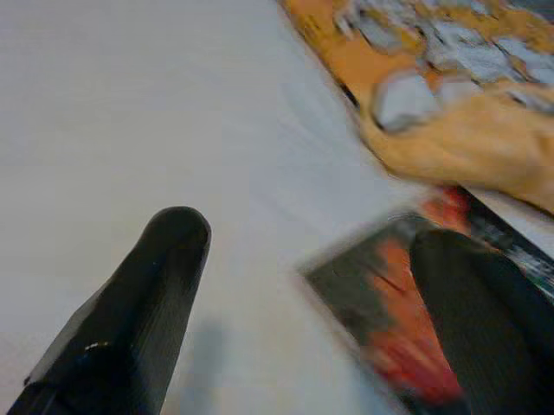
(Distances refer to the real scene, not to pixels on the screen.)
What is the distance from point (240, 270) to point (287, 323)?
0.126 ft

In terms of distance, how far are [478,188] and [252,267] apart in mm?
198

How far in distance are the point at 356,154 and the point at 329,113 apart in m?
0.06

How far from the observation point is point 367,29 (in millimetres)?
449

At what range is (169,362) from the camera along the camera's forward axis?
0.08 m

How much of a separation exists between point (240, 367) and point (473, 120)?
9.52 inches

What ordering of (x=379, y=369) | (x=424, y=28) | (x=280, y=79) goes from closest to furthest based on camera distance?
(x=379, y=369), (x=280, y=79), (x=424, y=28)

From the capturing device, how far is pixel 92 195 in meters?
0.20

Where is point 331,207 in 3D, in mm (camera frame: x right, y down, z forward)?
(37, 0, 240)

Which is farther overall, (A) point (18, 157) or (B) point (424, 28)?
(B) point (424, 28)

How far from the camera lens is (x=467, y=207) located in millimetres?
240

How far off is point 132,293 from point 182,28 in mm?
397

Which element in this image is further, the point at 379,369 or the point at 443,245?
the point at 379,369

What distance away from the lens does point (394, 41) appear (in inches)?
17.23

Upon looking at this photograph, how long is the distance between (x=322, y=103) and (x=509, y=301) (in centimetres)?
29.2

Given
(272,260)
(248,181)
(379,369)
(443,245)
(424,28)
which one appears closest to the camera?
(443,245)

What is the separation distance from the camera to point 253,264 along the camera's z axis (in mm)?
197

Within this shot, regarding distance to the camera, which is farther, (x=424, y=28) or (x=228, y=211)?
(x=424, y=28)

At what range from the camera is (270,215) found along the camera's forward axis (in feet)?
0.73

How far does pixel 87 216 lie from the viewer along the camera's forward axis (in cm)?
19.2

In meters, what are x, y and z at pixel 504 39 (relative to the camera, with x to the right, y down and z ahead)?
(0.393, -0.291, 0.600)

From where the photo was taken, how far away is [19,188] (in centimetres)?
19.3

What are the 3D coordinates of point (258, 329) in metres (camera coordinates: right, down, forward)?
(-0.009, 0.061, 0.173)
